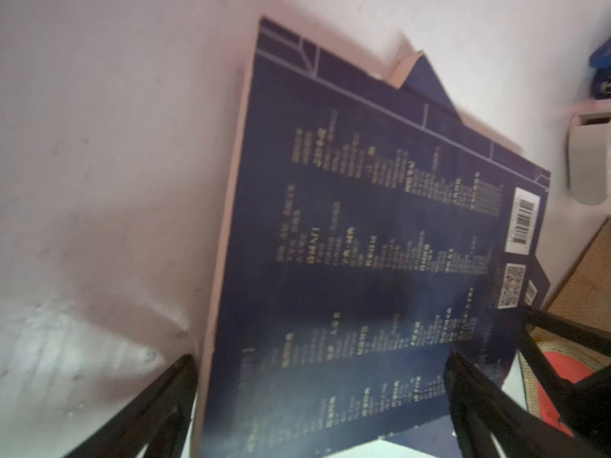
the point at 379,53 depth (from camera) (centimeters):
11
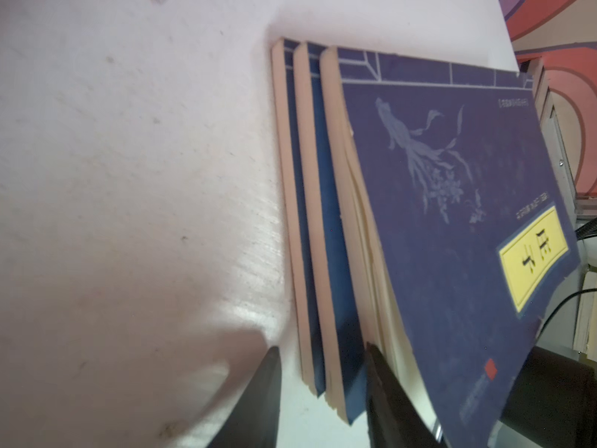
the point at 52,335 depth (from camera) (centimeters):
7
